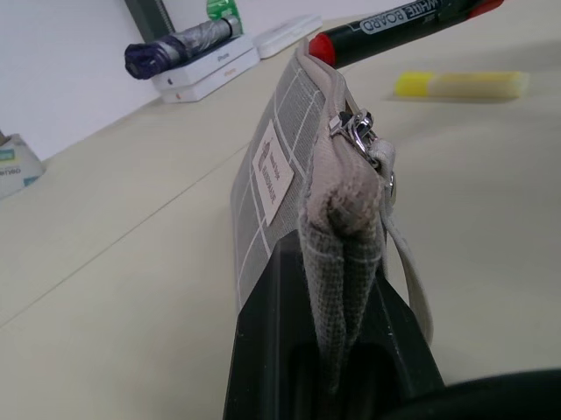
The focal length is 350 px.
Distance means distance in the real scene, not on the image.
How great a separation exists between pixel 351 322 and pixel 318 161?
0.03m

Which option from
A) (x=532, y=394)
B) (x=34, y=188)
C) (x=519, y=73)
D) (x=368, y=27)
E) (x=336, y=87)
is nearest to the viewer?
(x=532, y=394)

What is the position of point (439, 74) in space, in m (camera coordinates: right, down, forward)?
(0.145, -0.125, 0.313)

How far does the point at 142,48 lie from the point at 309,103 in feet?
1.60

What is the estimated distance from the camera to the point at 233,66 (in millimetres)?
593

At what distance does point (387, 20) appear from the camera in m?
0.17

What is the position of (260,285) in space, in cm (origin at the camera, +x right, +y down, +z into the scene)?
(-0.4, 1.5, 7.0)

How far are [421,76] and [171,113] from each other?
379 mm

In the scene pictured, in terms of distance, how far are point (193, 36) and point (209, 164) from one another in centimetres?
33.7

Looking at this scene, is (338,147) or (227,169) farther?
(227,169)

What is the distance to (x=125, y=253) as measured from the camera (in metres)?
0.27

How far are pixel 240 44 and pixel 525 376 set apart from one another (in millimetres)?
651

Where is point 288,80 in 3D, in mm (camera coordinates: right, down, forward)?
(4, -63, 166)

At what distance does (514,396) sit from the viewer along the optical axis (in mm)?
43

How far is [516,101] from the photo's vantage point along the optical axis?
0.27m

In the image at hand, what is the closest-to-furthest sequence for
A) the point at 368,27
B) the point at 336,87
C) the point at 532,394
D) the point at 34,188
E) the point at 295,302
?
the point at 532,394 < the point at 295,302 < the point at 336,87 < the point at 368,27 < the point at 34,188

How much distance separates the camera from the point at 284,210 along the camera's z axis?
0.13 metres

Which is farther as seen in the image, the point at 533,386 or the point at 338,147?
the point at 338,147

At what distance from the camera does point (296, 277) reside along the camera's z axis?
2.70 inches

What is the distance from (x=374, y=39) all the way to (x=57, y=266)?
0.29 m

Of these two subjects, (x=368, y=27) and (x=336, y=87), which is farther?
(x=368, y=27)

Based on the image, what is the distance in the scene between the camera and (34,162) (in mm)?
489

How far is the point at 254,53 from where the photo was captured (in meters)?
0.63
